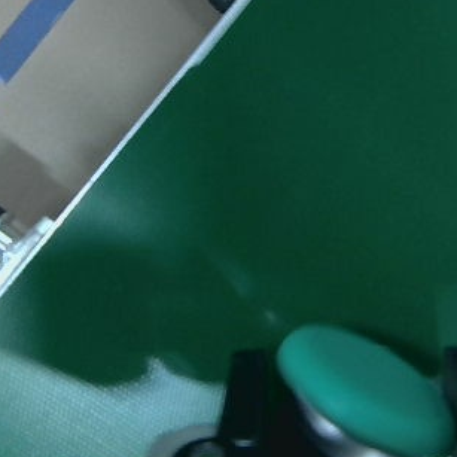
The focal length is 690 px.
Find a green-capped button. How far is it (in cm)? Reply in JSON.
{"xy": [340, 371], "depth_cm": 13.8}
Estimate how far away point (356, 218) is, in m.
0.158
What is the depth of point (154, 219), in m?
0.152
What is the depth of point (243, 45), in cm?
15.3
